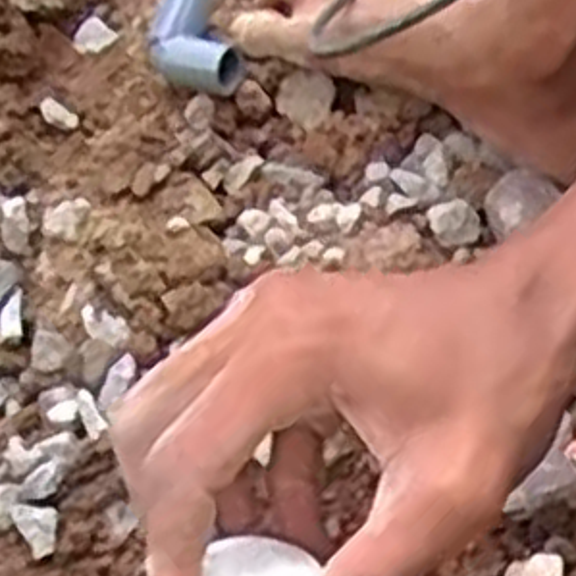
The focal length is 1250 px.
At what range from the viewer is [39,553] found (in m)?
0.602

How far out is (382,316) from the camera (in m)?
0.342

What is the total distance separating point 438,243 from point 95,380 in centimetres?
19.2

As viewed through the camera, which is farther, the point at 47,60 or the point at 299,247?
the point at 47,60

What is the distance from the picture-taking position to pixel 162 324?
0.638 metres

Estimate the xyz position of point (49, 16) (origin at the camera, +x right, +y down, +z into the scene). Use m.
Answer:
(-0.144, -0.163, 0.742)

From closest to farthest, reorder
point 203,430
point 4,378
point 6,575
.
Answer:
point 203,430 → point 6,575 → point 4,378

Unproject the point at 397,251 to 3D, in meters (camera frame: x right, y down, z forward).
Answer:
(0.057, -0.019, 0.658)

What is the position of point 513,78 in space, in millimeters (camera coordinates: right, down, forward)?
(114, -106, 627)

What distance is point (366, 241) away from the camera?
0.659 meters

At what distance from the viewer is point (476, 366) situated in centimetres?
34.1

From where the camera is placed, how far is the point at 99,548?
60.3 centimetres

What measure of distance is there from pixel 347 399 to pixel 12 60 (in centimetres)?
45.3

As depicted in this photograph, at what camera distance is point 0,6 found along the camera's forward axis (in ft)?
2.400

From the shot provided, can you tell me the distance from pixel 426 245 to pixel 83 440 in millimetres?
203

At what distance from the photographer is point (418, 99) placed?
70.3cm

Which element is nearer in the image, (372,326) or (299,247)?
(372,326)

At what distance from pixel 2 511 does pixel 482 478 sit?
1.138 ft

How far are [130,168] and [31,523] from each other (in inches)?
7.85

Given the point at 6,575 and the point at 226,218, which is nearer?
the point at 6,575

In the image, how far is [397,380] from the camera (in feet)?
1.089

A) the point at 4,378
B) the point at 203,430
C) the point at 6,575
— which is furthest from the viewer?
the point at 4,378

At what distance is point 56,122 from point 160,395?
38.5 cm
